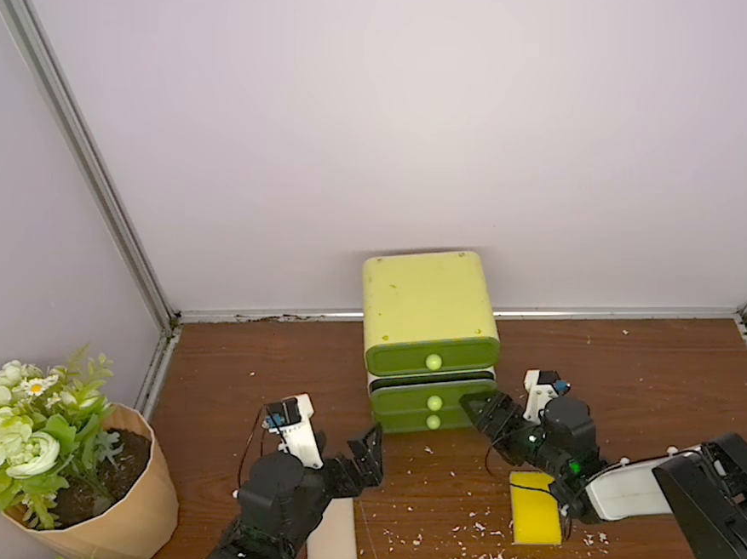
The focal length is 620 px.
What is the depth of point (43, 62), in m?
0.858
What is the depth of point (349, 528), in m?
0.932
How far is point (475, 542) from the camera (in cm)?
93.5
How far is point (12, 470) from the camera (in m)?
0.676
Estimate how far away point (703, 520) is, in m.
0.549
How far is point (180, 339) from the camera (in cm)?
122.6
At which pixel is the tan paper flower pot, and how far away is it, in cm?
(139, 526), 79.2 cm
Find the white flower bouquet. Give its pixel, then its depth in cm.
(15, 439), 66.9 cm
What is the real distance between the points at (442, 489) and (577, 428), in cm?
29.3
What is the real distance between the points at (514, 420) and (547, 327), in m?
0.367
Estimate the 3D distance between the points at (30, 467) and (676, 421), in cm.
95.8
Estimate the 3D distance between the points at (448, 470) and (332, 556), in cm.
23.1
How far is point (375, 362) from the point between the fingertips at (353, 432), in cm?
12.2
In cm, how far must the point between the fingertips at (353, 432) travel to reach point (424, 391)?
15.6
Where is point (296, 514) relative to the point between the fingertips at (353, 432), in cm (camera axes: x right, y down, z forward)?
-3.9, 7.0, -18.0
